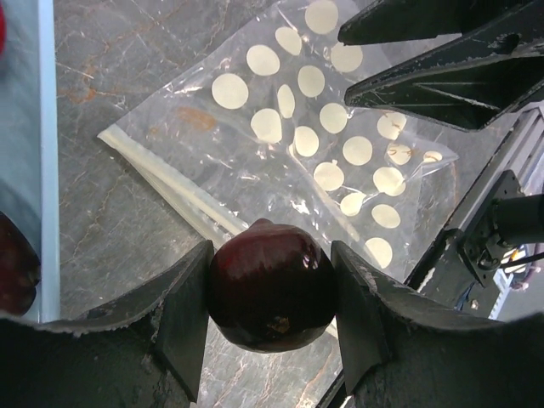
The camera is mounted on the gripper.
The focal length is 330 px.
Q: Guess how far the spot at pixel (178, 106) is from the lens. Report lengths in inches. Return JSON.
A: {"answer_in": 10.0}
Q: Do you have the zip strip in sight? Return JSON.
A: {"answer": true}
Q: What depth would a depth sensor at the camera report for the spot at pixel (68, 42) (inches)? Return JSON.
A: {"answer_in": 8.7}
